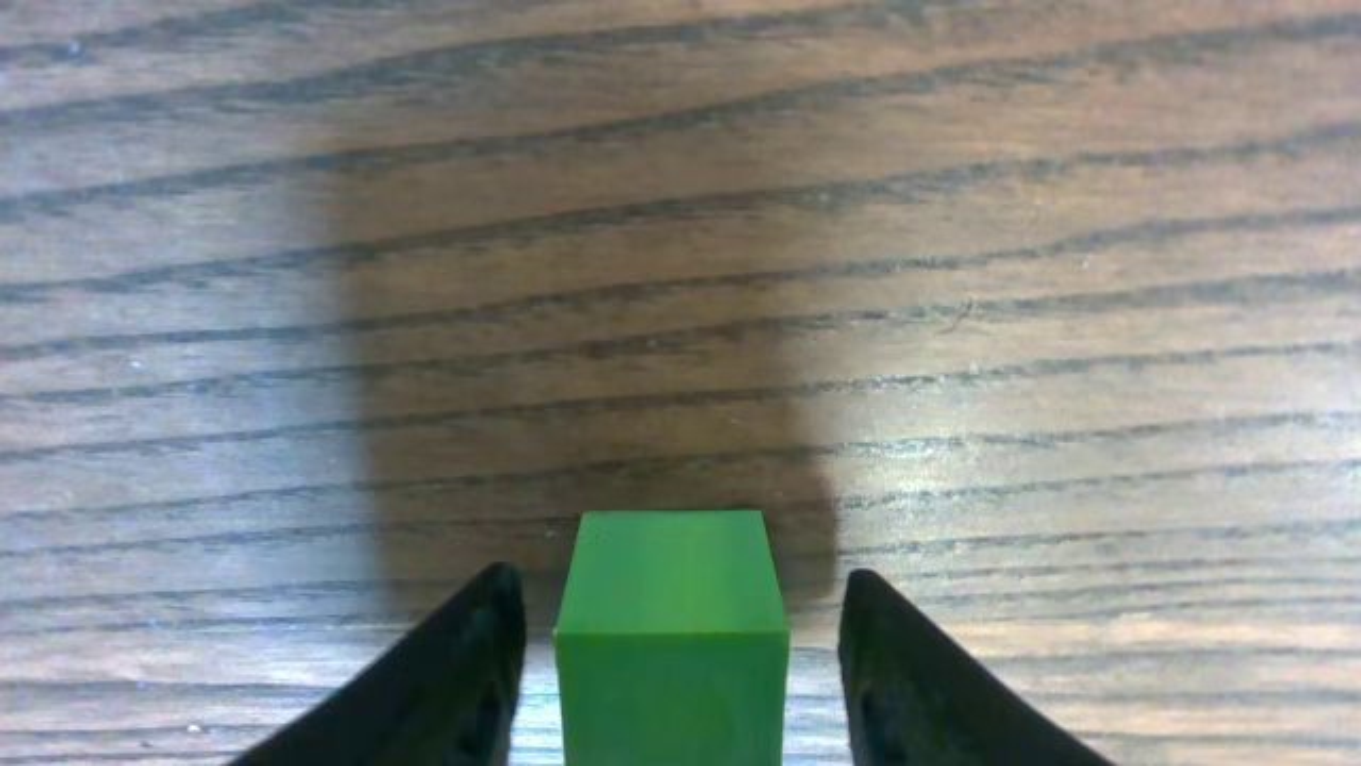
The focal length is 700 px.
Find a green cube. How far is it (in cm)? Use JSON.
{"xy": [670, 635], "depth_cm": 7.7}
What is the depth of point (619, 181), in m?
0.091
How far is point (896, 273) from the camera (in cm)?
9.6
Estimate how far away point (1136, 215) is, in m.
0.094
